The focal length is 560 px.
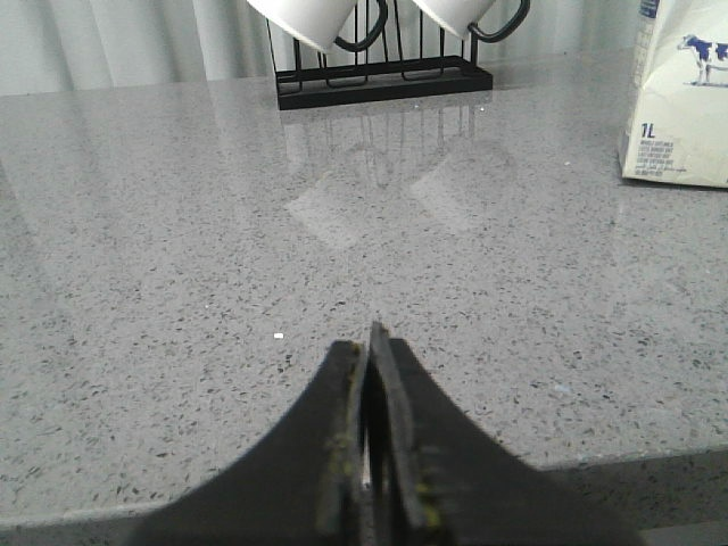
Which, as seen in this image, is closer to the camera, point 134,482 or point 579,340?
point 134,482

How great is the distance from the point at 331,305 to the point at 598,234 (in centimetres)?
15.1

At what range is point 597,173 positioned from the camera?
0.378 meters

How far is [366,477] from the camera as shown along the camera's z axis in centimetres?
14.0

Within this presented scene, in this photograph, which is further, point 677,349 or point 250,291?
point 250,291

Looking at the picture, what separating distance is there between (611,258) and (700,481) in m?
0.124

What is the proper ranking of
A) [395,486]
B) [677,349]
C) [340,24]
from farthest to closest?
[340,24] → [677,349] → [395,486]

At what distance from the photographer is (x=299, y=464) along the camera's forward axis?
0.068 metres

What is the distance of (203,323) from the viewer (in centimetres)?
25.1

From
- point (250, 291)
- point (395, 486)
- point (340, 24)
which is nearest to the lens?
point (395, 486)

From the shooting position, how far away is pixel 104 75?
2.344 ft

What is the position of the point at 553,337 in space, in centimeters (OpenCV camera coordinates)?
(7.6, 3.5, 22.8)

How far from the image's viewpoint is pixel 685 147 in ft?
1.084

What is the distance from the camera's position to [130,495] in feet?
0.570

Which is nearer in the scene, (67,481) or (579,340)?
(67,481)

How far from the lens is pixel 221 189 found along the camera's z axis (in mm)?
392

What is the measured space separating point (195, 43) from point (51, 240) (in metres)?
0.456

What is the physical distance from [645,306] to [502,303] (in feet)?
0.196

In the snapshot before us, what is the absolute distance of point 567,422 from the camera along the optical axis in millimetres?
189

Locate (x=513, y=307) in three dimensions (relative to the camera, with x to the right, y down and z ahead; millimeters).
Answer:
(66, 25, 248)

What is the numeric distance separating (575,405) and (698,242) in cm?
14.6

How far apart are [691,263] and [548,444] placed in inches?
5.64

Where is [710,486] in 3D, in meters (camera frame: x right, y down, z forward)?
(0.110, 0.075, 0.180)
